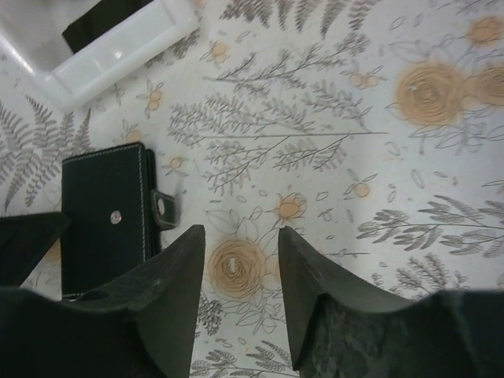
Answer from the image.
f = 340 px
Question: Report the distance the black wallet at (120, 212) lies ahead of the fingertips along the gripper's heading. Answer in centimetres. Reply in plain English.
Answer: To be level with the black wallet at (120, 212), the gripper must still advance 5.8 cm.

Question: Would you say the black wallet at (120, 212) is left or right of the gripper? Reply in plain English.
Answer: The black wallet at (120, 212) lies to the gripper's left.

